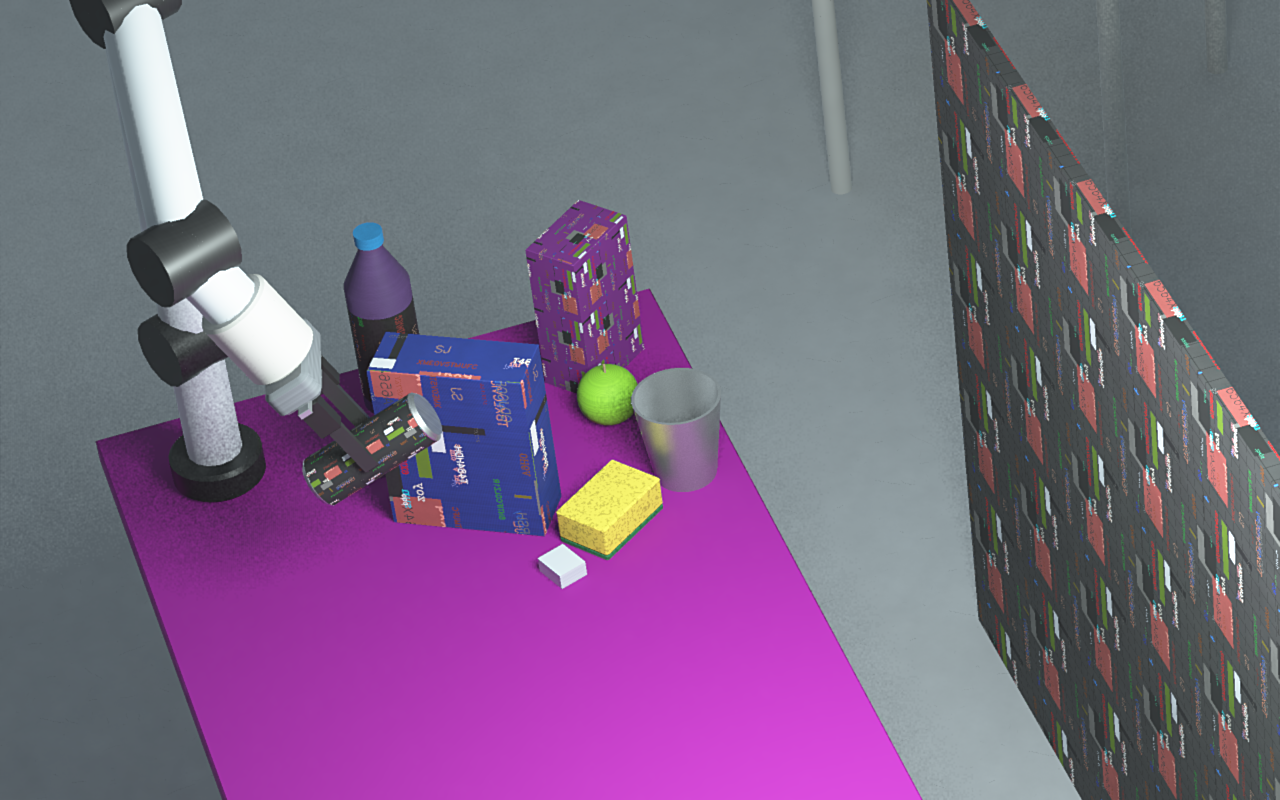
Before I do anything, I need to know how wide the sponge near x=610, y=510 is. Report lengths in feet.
0.2 feet

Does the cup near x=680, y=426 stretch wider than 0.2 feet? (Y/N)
Y

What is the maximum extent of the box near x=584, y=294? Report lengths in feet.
0.5 feet

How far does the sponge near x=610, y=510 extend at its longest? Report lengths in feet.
0.3 feet

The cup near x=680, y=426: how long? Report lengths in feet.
0.4 feet

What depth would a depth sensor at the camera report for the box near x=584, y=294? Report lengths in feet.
16.1 feet

